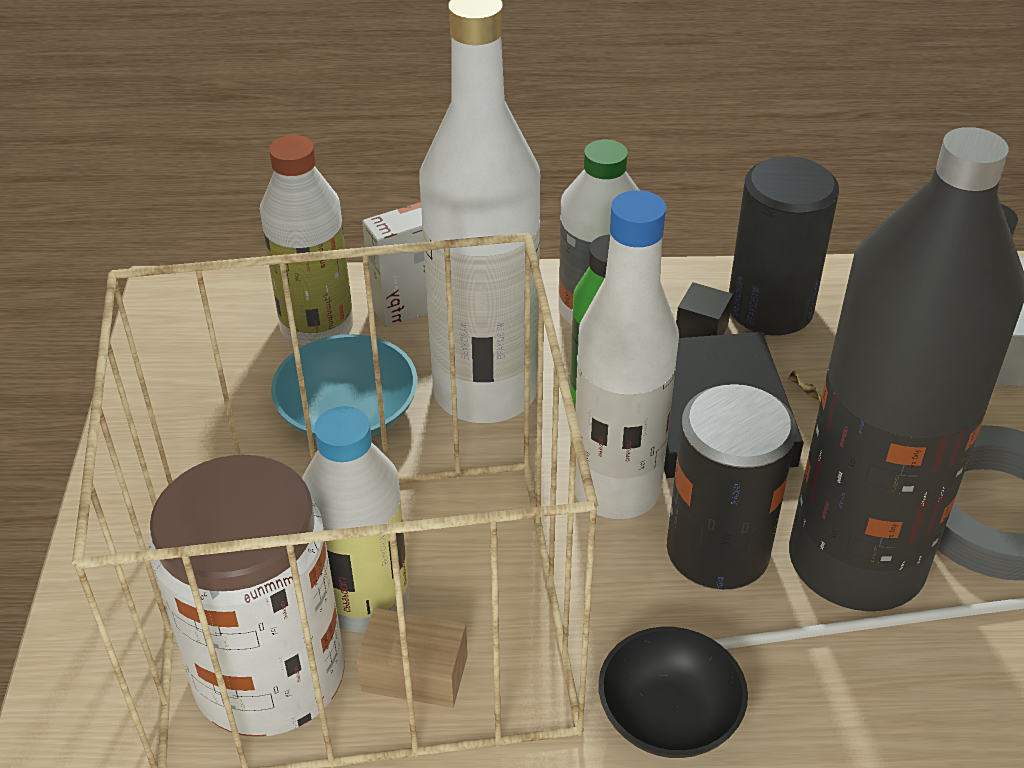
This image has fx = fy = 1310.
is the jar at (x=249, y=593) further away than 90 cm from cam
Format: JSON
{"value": false}

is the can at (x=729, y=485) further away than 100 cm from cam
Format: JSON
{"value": false}

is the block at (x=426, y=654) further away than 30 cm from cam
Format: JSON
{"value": true}

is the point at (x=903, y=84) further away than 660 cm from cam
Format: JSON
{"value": false}

